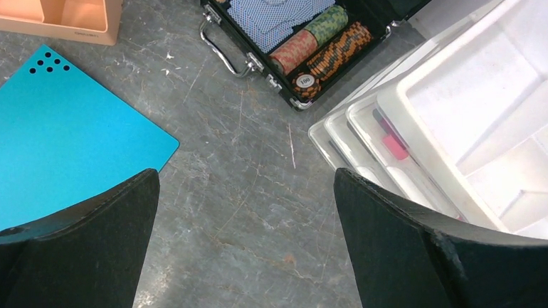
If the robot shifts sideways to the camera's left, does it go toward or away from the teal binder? Toward.
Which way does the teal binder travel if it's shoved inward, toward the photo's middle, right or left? Right.
